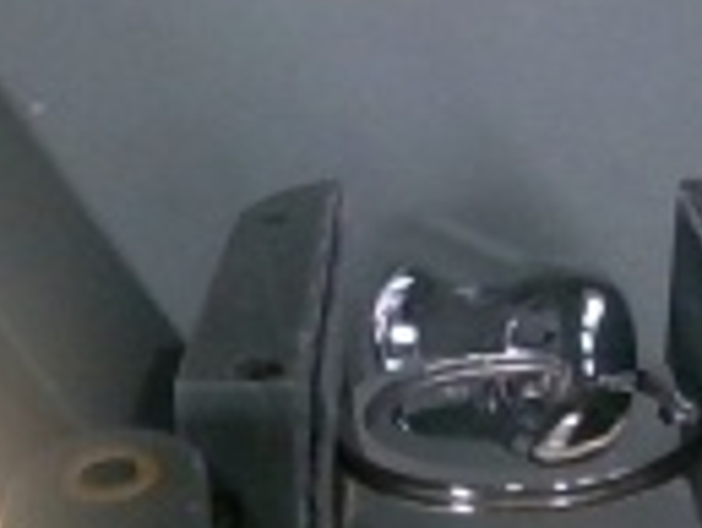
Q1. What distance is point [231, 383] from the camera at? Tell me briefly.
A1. Close to 76 mm.

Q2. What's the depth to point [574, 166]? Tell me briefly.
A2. Looks like 145 mm.

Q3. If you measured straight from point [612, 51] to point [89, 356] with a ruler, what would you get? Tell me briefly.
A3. Around 74 mm.

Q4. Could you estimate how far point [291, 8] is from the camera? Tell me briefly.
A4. Roughly 143 mm.

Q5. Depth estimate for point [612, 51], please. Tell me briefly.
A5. 143 mm.

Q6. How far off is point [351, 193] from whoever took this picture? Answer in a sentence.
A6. The camera is 145 mm from point [351, 193].

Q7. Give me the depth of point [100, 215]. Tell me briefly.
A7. Roughly 146 mm from the viewpoint.

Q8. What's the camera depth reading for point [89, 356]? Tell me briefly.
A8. Somewhere near 147 mm.

